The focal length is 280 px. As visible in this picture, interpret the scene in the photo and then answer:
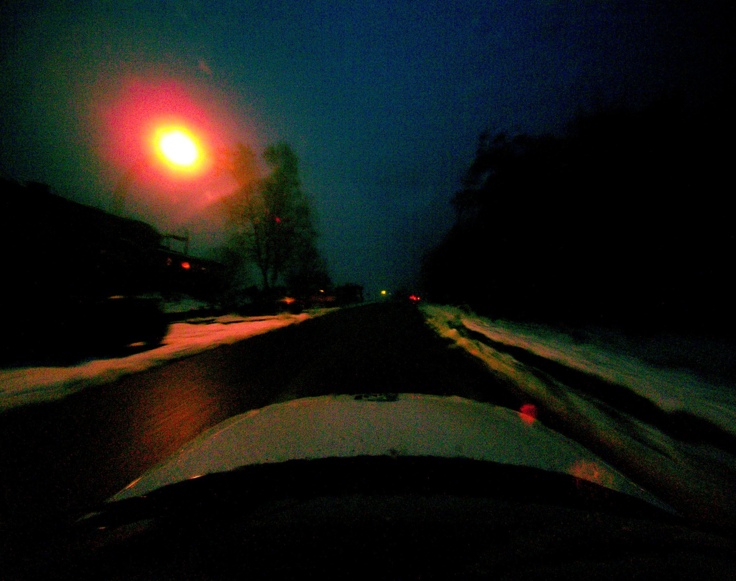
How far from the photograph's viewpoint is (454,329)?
366 inches

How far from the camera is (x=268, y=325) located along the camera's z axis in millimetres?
12098

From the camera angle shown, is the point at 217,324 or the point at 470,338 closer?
the point at 470,338

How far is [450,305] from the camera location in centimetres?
2298

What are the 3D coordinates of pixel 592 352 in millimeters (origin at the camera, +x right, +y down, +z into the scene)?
(4430, 1274, 5570)

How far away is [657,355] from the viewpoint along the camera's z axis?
6.93 meters

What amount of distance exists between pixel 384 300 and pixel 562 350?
5795cm

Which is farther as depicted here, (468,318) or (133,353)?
(468,318)

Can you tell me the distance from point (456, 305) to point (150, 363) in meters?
19.3

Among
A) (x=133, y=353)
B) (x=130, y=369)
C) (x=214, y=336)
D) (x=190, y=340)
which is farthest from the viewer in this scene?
(x=214, y=336)

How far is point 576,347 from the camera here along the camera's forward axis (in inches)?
240

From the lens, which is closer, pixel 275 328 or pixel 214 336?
pixel 214 336

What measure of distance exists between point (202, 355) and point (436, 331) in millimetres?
7491

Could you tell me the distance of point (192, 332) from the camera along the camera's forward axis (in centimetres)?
1073

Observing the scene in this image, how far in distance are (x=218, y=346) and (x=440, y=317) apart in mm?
10194

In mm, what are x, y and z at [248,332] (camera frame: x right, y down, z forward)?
(-4538, 1566, 10061)

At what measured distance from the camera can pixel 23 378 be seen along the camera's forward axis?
15.9 feet

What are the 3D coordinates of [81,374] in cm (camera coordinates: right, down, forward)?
(-524, 152, 495)

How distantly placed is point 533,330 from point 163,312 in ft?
40.4

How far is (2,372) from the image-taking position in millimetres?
5555

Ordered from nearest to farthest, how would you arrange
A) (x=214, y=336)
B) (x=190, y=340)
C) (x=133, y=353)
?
(x=133, y=353) < (x=190, y=340) < (x=214, y=336)

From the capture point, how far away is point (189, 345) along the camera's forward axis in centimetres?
753

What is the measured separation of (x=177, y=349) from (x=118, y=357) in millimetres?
1113
